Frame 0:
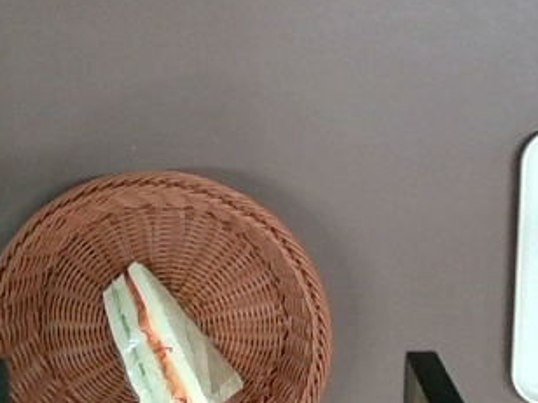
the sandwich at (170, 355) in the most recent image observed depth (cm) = 54
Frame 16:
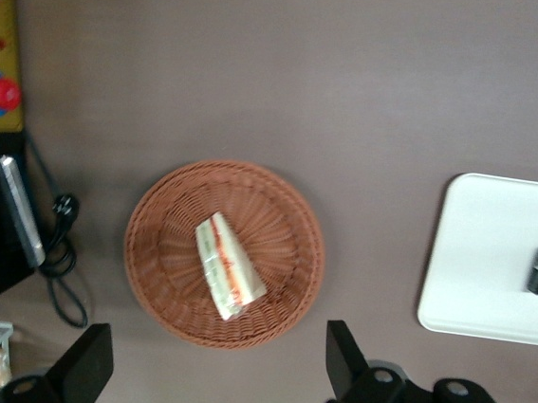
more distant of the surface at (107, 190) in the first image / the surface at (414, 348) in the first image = surface at (414, 348) in the first image
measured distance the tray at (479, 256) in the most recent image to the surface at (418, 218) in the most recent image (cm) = 12
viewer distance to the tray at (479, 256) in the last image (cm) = 58
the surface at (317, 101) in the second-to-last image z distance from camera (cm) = 59
